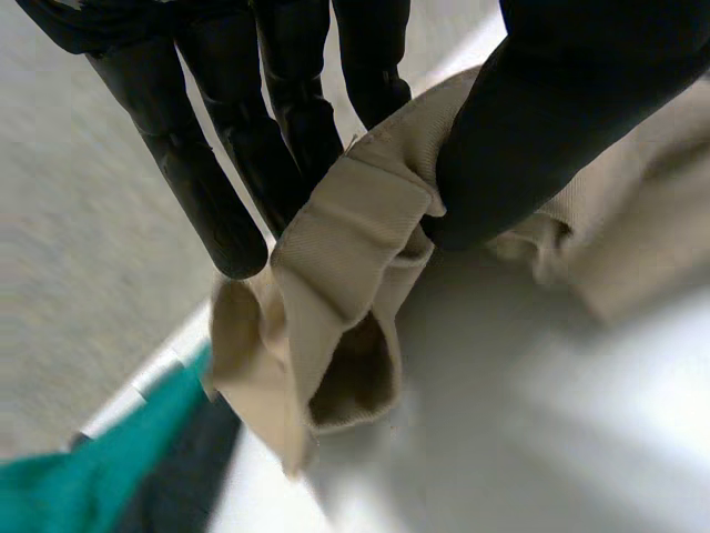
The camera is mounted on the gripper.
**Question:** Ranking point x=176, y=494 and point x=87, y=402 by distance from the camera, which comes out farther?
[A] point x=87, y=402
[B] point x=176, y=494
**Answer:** A

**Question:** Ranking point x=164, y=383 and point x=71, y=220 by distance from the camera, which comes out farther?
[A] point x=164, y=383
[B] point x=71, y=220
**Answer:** B

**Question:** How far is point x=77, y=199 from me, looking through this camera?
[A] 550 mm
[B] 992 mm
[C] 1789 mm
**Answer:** A

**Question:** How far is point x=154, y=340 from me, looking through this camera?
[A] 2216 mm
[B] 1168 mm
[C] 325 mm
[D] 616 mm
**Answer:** D

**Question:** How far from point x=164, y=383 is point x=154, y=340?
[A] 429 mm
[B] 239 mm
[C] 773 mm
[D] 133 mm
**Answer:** B

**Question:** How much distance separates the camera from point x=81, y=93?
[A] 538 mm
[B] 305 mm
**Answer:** A

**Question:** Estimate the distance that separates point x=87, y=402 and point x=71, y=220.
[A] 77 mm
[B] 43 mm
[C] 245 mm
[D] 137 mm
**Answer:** C

